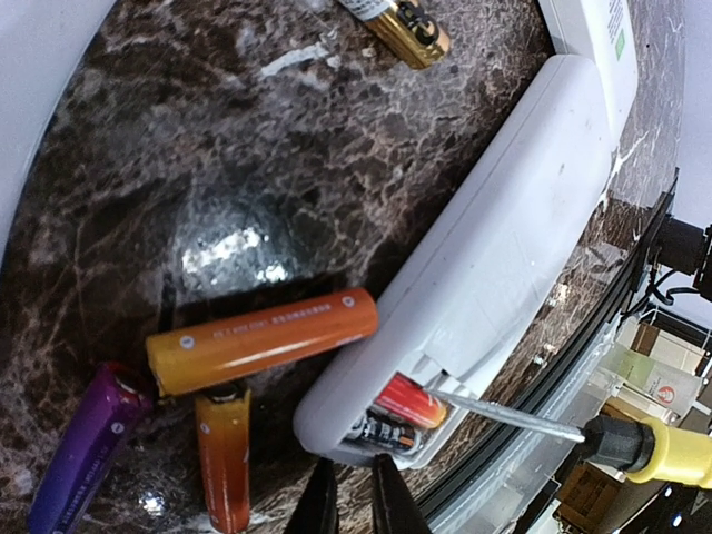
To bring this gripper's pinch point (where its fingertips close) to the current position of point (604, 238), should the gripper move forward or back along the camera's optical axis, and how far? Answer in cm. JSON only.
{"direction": "forward", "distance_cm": 11.1}

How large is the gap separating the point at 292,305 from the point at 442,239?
3.5 centimetres

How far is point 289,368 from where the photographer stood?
7.9 cm

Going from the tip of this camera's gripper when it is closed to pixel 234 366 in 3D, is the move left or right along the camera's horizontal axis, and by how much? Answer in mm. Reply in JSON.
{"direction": "left", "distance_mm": 20}

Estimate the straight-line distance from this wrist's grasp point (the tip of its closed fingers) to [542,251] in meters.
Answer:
0.077

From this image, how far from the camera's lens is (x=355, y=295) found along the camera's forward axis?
73 millimetres

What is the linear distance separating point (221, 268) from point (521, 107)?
0.080m

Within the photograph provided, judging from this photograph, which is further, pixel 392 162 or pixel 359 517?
pixel 359 517

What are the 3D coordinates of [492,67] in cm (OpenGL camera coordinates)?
(3.8, 5.2, -8.4)

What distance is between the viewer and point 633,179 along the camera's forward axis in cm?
21.9

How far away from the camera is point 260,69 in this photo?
53mm

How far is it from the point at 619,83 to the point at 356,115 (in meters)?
0.111

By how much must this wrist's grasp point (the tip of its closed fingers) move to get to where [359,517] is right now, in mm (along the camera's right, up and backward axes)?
(3, -45, -37)

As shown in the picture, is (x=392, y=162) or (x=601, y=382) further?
(x=601, y=382)

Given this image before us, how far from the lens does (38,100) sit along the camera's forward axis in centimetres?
3.3

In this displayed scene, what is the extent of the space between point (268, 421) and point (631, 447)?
0.092m

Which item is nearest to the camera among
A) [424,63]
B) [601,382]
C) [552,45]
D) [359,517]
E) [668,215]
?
[424,63]

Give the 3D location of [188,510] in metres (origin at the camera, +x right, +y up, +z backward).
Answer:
(-0.038, -0.059, -0.075)

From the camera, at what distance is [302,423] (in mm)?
77

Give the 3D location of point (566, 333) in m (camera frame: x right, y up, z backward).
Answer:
(0.140, -0.041, -0.213)

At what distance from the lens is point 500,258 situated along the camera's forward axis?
3.21 inches

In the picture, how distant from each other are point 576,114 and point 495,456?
21.1 centimetres

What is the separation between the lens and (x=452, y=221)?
0.081m

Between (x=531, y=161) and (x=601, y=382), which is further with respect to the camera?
(x=601, y=382)

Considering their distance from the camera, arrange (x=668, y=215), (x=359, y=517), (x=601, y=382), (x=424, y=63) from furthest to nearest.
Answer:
(x=601, y=382), (x=668, y=215), (x=359, y=517), (x=424, y=63)

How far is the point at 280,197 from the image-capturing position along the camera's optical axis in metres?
0.063

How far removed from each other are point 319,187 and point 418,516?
0.066 metres
